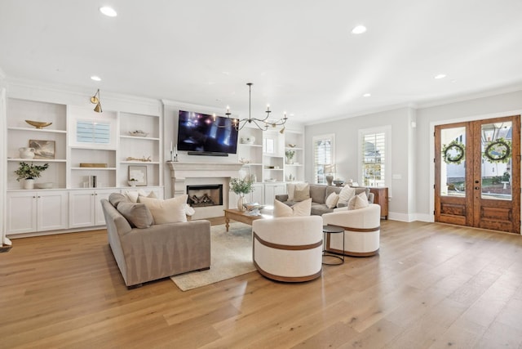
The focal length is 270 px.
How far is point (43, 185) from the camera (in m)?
5.066
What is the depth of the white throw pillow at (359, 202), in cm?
398.6
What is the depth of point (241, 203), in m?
4.957
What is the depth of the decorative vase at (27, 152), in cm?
492.0
